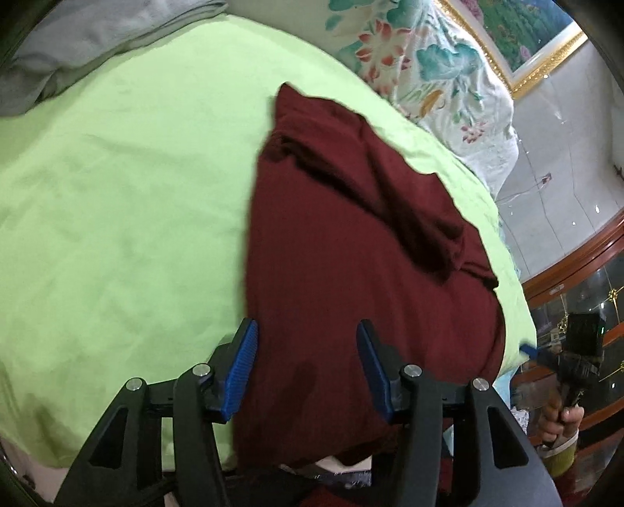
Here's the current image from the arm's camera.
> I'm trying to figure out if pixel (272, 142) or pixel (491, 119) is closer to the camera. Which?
pixel (272, 142)
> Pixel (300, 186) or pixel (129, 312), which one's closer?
pixel (129, 312)
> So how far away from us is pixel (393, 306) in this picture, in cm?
21.4
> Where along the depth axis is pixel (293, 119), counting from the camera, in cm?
23.7
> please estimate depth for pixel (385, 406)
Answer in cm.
6.6
